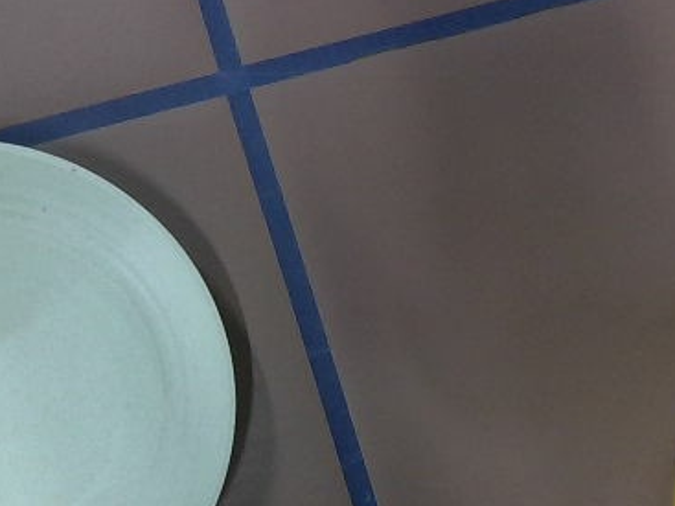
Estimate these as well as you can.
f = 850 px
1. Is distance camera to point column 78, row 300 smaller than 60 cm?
yes
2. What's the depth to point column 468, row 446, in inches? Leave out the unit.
13.8
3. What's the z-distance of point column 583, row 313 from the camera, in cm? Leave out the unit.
35.8
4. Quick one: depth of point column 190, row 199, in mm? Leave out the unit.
355
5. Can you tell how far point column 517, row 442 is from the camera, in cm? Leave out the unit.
35.2
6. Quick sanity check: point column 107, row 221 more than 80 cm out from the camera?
no
